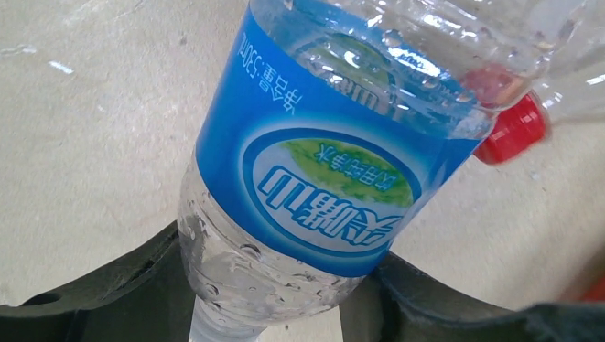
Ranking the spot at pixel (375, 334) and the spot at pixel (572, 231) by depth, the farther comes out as the spot at pixel (572, 231).
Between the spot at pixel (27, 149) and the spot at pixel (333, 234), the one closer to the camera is the spot at pixel (333, 234).
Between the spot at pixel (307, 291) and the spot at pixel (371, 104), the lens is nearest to the spot at pixel (371, 104).
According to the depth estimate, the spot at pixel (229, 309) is 111 mm from the camera.
